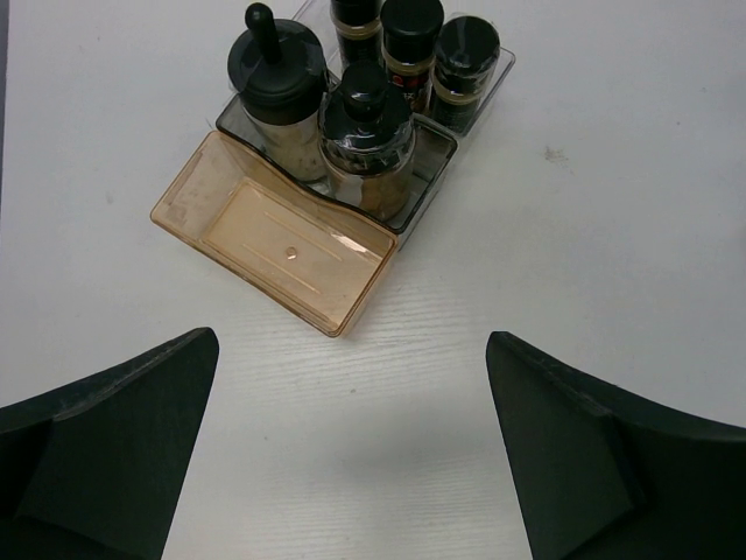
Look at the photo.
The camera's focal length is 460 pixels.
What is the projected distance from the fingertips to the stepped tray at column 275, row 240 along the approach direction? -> 18.4 cm
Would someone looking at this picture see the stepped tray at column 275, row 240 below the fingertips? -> no
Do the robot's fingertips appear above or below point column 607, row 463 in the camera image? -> above
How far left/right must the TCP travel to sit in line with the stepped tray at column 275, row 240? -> 7.1 cm left
